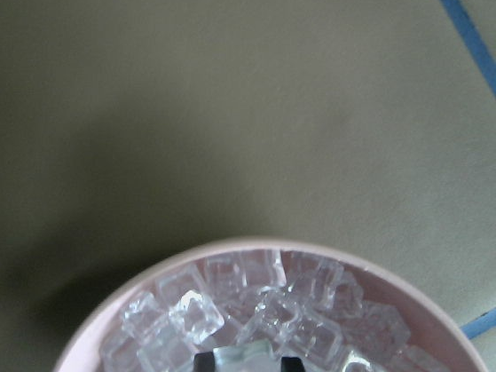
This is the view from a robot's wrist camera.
[request] For this image, determine the depth of the ice at column 378, row 332. [cm] Roughly is fine.
[reply] The depth is 21 centimeters.
[request] Please work out how wide the ice at column 378, row 332 is. [cm] Roughly is fine.
[reply] roughly 3 centimeters
[request] From this vantage point, how far off is the pink bowl at column 436, row 332 (cm)? Roughly is fine.
[reply] Approximately 18 centimeters.
[request] Tell me how far it is between the pink bowl at column 436, row 332 and the ice at column 378, row 332. [cm] Roughly is fine.
[reply] Around 3 centimeters, point to point.
